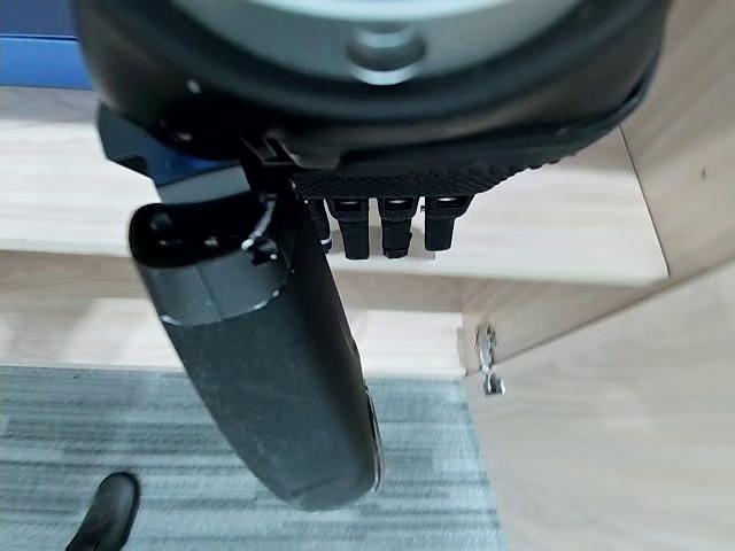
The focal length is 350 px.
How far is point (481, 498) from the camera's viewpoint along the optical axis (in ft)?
1.954

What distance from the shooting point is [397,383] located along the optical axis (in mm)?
645

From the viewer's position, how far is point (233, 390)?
0.063m

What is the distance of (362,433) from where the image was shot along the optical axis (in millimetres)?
76

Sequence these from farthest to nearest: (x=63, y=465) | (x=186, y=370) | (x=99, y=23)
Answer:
1. (x=63, y=465)
2. (x=186, y=370)
3. (x=99, y=23)

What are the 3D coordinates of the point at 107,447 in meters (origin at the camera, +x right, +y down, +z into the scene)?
(-0.419, 0.260, 0.565)

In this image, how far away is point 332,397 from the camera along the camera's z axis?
0.221 feet

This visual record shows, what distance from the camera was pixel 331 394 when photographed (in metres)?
0.067

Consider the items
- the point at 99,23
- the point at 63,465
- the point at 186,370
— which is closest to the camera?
the point at 99,23

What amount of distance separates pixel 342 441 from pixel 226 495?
0.613 metres

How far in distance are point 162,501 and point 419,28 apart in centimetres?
70.3

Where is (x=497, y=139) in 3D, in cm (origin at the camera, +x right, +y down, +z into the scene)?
(2.1, -2.3, 5.4)

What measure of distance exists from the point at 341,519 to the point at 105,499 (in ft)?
1.189

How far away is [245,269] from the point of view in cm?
5.2

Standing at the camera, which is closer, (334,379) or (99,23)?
(99,23)

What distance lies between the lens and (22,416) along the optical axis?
1.860 feet

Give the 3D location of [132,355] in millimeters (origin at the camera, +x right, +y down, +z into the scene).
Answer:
(-376, 110, 563)

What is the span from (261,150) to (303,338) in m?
0.032

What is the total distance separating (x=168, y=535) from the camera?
1.740 feet

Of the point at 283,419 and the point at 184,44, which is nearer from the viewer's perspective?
the point at 184,44

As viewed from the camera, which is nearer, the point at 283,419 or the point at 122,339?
the point at 283,419

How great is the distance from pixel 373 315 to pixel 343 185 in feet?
1.814

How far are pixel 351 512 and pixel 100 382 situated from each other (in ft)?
1.563
